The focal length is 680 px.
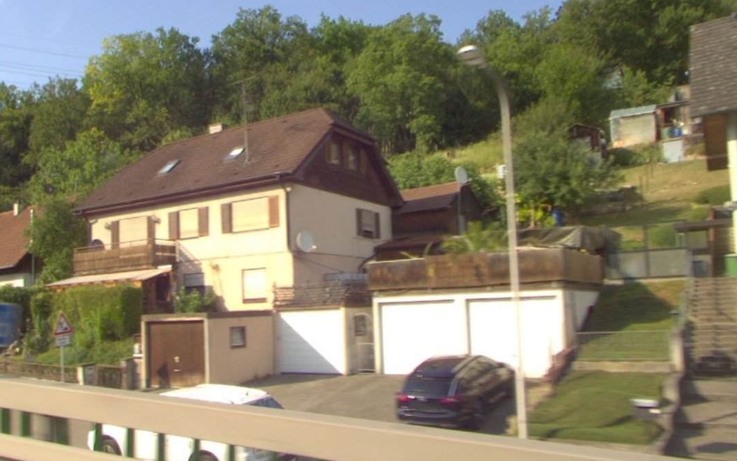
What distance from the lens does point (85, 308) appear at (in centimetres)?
2560

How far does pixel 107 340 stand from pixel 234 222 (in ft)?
22.7

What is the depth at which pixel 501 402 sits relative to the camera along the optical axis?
1847 cm

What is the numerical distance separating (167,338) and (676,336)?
1504 centimetres

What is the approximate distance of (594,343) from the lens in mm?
20580

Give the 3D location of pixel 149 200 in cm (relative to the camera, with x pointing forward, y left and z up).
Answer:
(2939, 981, 134)

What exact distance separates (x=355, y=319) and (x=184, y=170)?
12.1m

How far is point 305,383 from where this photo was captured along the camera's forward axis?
867 inches

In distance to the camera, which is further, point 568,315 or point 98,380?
point 98,380

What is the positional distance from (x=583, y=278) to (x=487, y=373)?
6676mm

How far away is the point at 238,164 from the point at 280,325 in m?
7.84

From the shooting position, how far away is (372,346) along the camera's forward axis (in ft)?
81.7

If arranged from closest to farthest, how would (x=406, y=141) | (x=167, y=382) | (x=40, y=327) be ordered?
(x=167, y=382) < (x=40, y=327) < (x=406, y=141)

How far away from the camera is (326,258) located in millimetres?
28385

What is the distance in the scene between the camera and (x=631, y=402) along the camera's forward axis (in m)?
15.3

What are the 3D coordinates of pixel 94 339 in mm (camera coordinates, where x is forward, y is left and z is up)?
(24844, 10616, -4032)

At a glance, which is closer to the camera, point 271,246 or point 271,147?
point 271,246

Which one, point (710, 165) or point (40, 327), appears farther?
point (710, 165)

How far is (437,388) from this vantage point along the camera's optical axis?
15694mm

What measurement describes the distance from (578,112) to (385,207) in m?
26.7

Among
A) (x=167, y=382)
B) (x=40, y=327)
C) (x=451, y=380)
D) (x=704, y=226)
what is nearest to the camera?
(x=451, y=380)

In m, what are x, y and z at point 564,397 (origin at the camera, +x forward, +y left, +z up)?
(17.10, -4.63, -3.89)

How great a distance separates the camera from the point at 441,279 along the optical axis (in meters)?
21.9
